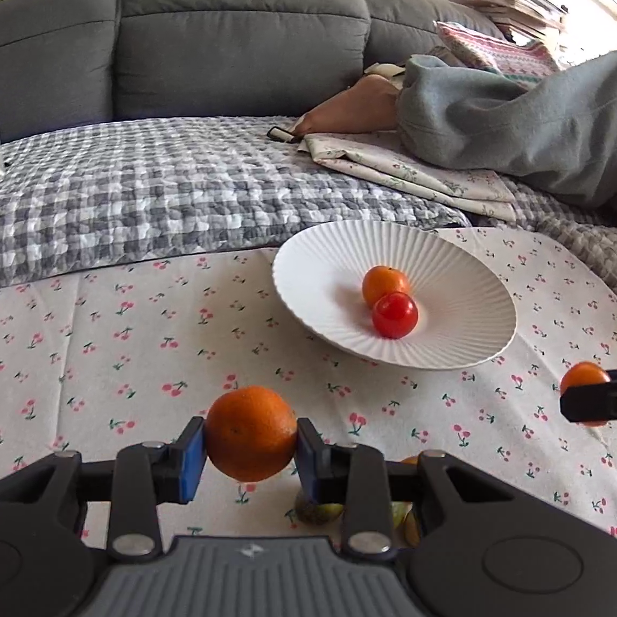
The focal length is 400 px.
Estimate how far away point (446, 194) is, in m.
0.47
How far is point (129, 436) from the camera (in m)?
0.25
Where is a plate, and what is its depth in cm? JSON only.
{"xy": [461, 348], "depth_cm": 27.4}
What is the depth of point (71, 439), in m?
0.24
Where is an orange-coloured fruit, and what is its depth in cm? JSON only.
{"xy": [583, 376], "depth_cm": 14.6}
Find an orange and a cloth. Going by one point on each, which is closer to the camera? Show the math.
Orange: pixel (251, 432), depth: about 13.3 cm
Cloth: pixel (41, 358), depth: about 30.0 cm
Depths: 13.3 < 30.0
Closer to the camera: orange
